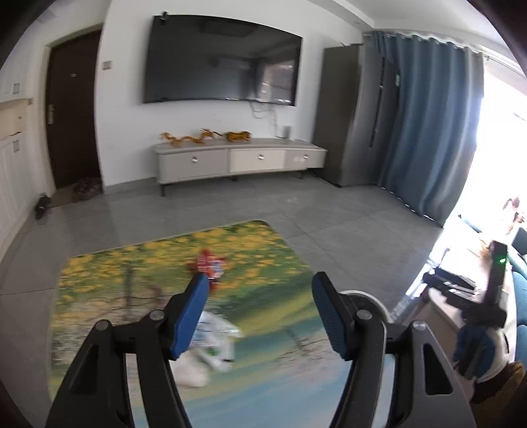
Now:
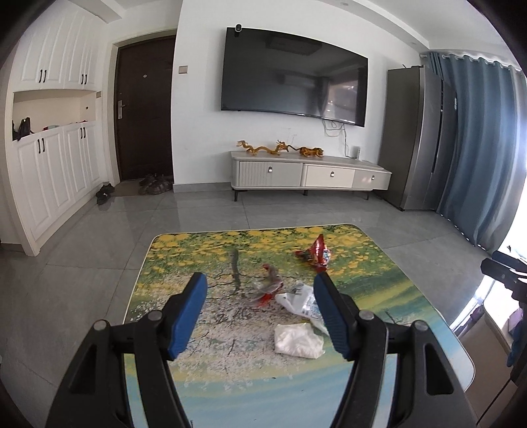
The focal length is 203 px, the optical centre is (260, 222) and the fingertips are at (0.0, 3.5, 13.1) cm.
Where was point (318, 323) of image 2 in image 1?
[200, 351]
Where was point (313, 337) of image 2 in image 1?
[195, 366]
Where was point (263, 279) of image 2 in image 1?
[150, 301]
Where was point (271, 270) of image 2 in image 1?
[157, 290]
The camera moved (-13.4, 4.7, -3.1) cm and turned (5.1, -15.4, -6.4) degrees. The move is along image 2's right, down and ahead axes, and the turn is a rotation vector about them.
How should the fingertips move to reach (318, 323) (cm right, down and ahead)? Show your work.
In image 1: (200, 351)
Lens distortion: too large to triangulate
Depth by eye ≈ 27.4 cm
Right of the camera ≈ 8.9 cm
Down from the camera ≈ 15.6 cm
From the fingertips = (right, down, depth) − fingertips = (8.9, 15.6, 27.4) − (0.0, 3.5, 13.1) = (8.9, 12.1, 14.3) cm
Between the fingers? no
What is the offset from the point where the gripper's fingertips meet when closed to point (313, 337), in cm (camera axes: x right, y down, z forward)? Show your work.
In image 1: (195, 366)
Lens distortion: too large to triangulate
Depth by eye ≈ 25.8 cm
Right of the camera ≈ 7.7 cm
Down from the camera ≈ 17.1 cm
From the fingertips = (right, down, depth) − fingertips = (7.7, 17.1, 25.8) − (0.0, 3.5, 13.1) = (7.7, 13.6, 12.7) cm
Between the fingers? no
